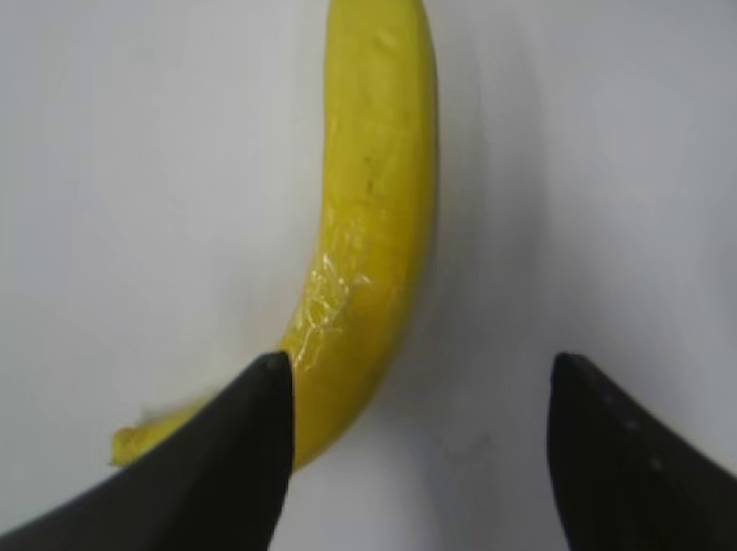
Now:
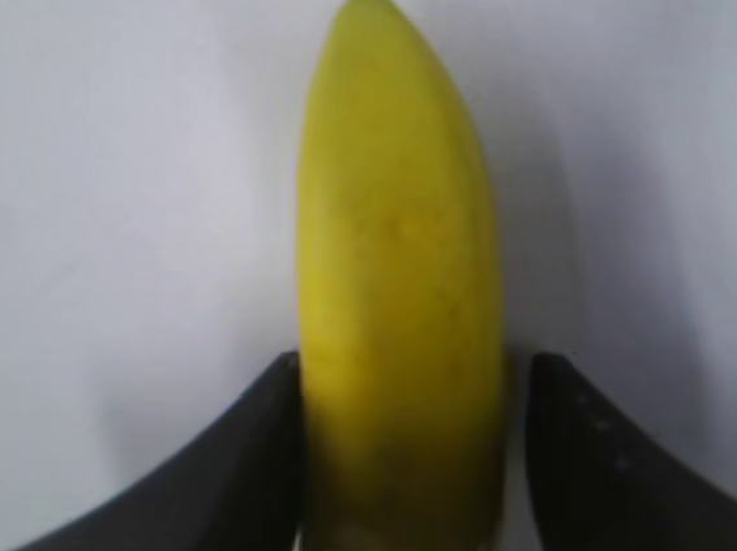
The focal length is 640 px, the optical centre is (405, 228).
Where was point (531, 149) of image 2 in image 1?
[454, 40]
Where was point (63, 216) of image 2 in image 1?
[151, 74]
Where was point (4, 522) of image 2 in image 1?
[91, 290]
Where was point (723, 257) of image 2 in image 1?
[572, 114]
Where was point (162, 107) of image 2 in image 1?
[221, 4]
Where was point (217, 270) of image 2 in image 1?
[251, 114]
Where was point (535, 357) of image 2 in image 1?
on the gripper
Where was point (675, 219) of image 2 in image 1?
[542, 89]
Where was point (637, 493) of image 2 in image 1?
on the gripper
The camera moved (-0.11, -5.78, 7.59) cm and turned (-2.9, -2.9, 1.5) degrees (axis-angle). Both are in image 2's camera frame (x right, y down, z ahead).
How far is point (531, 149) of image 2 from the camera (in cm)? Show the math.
Match in image 1: (454, 40)
Lens distortion: small
With the camera's turn undone = (454, 40) rotated by (2.9, 2.9, -1.5) degrees = (482, 2)
Parallax in y = 2 - 149 = -147 px
Pixels from centre = 2 - 228 = -226 px
Depth = (focal length × move down - pixels from centre × move ahead) / parallax = (640 × (-5.78) - (-226) × 7.59) / (-147) = (-3699.2 - (-1715.34)) / (-147) = -1983.86 / (-147) = 13.5 cm
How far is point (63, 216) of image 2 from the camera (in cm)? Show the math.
Match in image 1: (151, 74)
Lens distortion: small
With the camera's turn undone = (151, 74) rotated by (2.9, 2.9, -1.5) degrees = (180, 49)
Parallax in y = 49 - 216 = -167 px
Pixels from centre = 49 - 228 = -179 px
Depth = (focal length × move down - pixels from centre × move ahead) / parallax = (640 × (-5.78) - (-179) × 7.59) / (-167) = (-3699.2 - (-1358.61)) / (-167) = -2340.59 / (-167) = 14.0 cm
